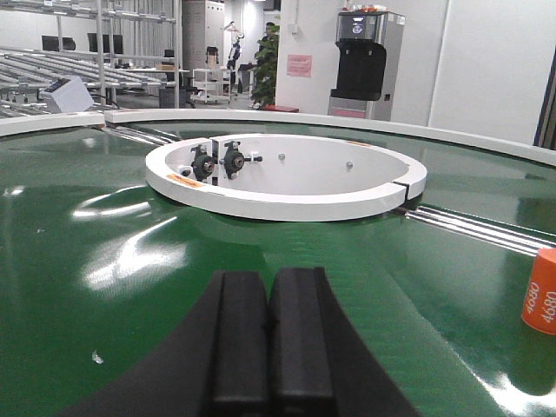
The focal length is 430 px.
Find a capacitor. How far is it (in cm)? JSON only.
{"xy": [540, 291], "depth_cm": 42.5}
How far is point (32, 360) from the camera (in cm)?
34.3
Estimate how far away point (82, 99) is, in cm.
174.3
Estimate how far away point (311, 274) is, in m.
0.11
